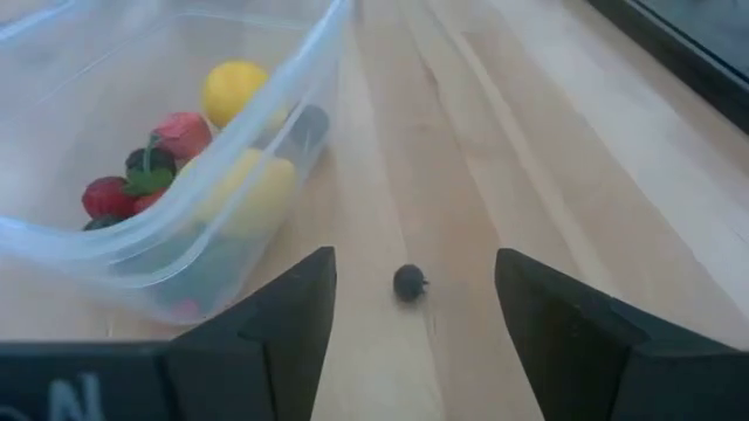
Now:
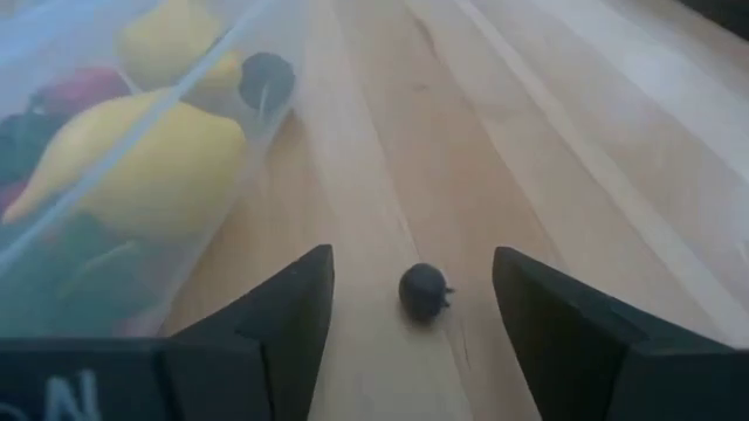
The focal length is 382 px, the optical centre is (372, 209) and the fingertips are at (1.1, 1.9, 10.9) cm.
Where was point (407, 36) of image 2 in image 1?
[418, 85]
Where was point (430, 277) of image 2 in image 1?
[413, 273]
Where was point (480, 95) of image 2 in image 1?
[469, 137]
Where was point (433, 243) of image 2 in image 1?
[420, 250]
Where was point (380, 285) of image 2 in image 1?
[380, 280]
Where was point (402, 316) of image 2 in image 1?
[393, 300]
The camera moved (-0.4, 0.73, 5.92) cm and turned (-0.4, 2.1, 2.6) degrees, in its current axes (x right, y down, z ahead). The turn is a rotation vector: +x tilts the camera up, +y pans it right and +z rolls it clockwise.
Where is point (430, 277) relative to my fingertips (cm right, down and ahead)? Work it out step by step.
In image 1: (413, 273)
Lens distortion: small
Without the rotation = (413, 273) rotated by (0.4, -2.1, -2.6) degrees = (402, 268)
Disparity in x = 402 - 430 = -28 px
Pixels from centre = 402 - 372 = 30 px
Depth = (focal length · move right - pixels from centre · move ahead) / disparity = (382 · (-0.4) - 30 · 5.92) / (-28) = (-152.8 - 177.6) / (-28) = -330.4 / (-28) = 11.8 cm
Right of the camera = (x - centre x) · depth / focal length = (430 - 372) · 11.8 / 382 = 1.8 cm
Down from the camera = (y - centre y) · depth / focal length = (277 - 209) · 11.8 / 382 = 2.1 cm
Offset = (right, down, depth) - fingertips = (1.8, 2.1, 11.8) - (1.1, 1.9, 10.9) = (0.7, 0.2, 0.9) cm
Between the fingers? maybe
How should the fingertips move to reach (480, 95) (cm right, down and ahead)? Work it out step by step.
In image 1: (469, 137)
Lens distortion: small
Without the rotation = (469, 137) rotated by (0.4, -2.1, -2.6) degrees = (451, 131)
Disparity in y = 131 - 95 = 36 px
Pixels from centre = 131 - 209 = -78 px
Depth = (focal length · move down - pixels from centre · move ahead) / disparity = (382 · 0.73 - (-78) · 5.92) / 36 = (278.86 - (-461.76)) / 36 = 740.62 / 36 = 20.6 cm
Right of the camera = (x - centre x) · depth / focal length = (480 - 372) · 20.6 / 382 = 5.8 cm
Down from the camera = (y - centre y) · depth / focal length = (95 - 209) · 20.6 / 382 = -6.1 cm
Offset = (right, down, depth) - fingertips = (5.8, -6.1, 20.6) - (1.1, 1.9, 10.9) = (4.7, -8.0, 9.7) cm
Between the fingers? no
